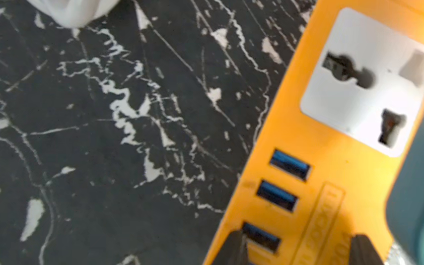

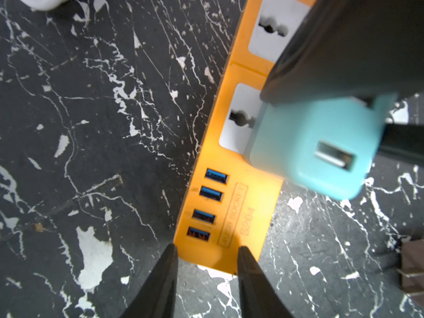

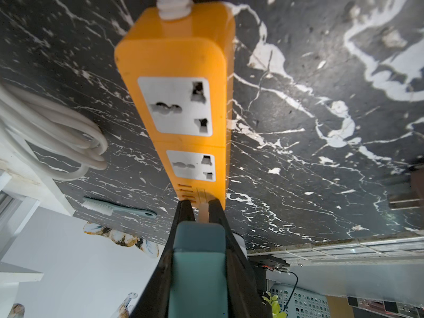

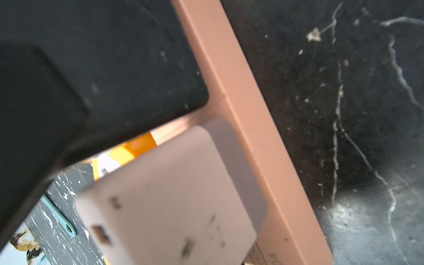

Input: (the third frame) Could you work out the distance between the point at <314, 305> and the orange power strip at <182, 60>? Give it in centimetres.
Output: 101.8
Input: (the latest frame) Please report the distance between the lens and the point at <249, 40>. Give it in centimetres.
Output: 7.6
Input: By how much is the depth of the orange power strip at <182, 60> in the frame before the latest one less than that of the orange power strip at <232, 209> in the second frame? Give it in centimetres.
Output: 2.2
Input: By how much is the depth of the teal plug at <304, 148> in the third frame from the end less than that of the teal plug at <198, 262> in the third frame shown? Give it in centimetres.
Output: 3.4
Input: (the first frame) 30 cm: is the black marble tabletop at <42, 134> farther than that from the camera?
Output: no
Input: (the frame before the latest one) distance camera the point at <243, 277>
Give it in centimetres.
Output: 7.7
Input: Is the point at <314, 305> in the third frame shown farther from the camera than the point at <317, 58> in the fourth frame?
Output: yes
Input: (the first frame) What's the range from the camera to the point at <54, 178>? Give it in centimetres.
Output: 13.9
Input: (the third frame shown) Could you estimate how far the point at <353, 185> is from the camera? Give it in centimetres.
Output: 16.6
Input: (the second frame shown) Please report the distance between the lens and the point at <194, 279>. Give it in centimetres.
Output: 12.5
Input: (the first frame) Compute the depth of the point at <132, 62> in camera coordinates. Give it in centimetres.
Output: 12.7
